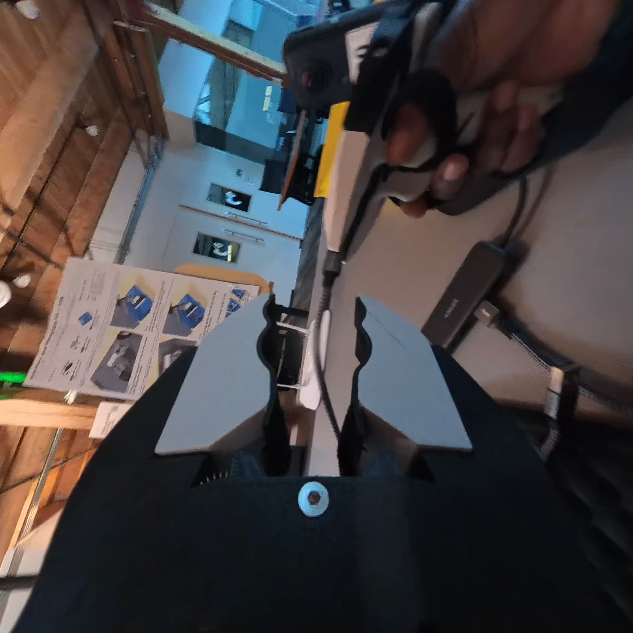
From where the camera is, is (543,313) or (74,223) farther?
(74,223)

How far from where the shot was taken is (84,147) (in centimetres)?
373.0

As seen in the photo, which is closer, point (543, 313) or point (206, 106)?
point (543, 313)

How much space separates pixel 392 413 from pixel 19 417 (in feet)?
10.778

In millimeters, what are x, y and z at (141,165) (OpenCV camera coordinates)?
(-3129, -2710, 4751)

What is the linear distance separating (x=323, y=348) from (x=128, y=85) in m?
6.005

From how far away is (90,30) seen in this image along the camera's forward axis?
3.111 m

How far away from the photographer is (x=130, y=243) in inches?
177.40

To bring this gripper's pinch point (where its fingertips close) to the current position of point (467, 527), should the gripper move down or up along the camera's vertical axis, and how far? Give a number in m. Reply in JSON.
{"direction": "down", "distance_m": 0.046}

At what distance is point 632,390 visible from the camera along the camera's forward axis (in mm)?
131

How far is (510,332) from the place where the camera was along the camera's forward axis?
0.617 ft

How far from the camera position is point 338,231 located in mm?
133

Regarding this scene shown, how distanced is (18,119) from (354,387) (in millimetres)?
4415

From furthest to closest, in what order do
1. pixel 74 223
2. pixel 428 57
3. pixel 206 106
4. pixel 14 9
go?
pixel 206 106 > pixel 74 223 > pixel 14 9 > pixel 428 57

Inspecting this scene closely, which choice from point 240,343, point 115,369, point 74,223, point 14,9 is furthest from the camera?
point 74,223

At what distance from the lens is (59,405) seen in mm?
2253

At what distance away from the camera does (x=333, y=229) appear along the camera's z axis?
0.440ft

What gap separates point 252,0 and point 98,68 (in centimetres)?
317.1

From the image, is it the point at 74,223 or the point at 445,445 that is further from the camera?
the point at 74,223

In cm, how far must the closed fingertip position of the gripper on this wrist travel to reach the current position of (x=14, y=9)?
462.4

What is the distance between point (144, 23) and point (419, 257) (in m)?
5.404

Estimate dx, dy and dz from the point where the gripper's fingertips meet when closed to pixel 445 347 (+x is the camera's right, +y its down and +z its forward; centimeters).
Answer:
(11.7, 3.8, 9.5)

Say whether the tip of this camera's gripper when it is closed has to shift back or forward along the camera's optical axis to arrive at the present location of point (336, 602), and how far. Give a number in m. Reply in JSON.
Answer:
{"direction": "back", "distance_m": 0.105}

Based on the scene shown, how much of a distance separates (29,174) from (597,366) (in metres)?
4.126

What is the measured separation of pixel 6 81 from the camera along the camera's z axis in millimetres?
2533

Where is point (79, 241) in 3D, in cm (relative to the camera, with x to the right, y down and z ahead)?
(-330.8, -104.9, 371.4)

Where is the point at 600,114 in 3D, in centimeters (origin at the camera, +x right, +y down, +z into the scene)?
(18.0, -12.8, 16.8)
